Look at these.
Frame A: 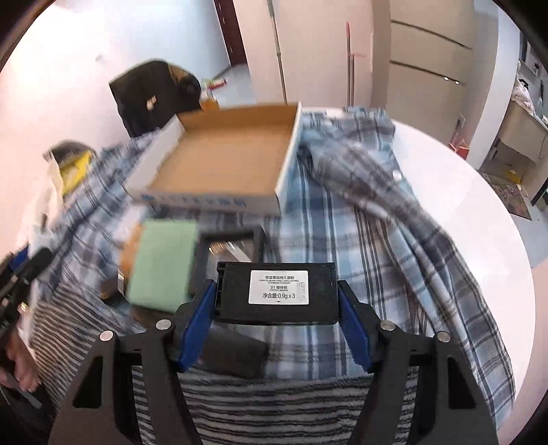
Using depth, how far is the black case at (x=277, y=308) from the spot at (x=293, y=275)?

I get 0.8 in.

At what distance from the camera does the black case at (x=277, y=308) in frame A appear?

The black case at (x=277, y=308) in frame A sits about 4.0 in away.

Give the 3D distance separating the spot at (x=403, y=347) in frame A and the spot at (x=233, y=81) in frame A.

About 141.4 in apart.

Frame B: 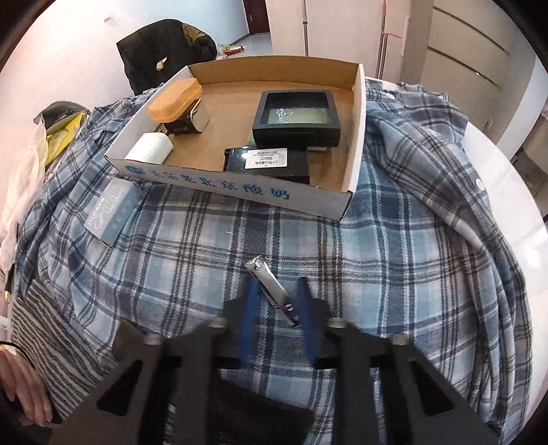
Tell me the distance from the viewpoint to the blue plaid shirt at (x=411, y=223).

Looks like 5.4 in.

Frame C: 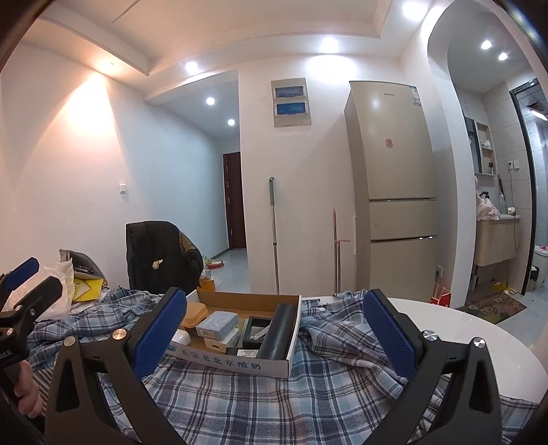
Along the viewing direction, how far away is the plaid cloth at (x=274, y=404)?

The depth is 7.3 in.

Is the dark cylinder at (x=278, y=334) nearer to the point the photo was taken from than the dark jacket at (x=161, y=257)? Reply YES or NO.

YES.

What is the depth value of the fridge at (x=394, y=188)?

44.4 in, roughly.

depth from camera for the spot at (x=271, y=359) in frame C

The depth is 9.3 in.

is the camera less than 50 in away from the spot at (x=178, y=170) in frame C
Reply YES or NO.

NO.

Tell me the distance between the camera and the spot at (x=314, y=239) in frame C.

Close to 68.2 in.

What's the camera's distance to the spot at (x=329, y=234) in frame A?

Roughly 8.4 in.

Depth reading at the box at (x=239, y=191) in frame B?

The camera is 5.8 in from the box at (x=239, y=191) in frame B.

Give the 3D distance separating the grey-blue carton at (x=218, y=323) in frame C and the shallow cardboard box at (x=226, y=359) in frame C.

approx 3.0 in

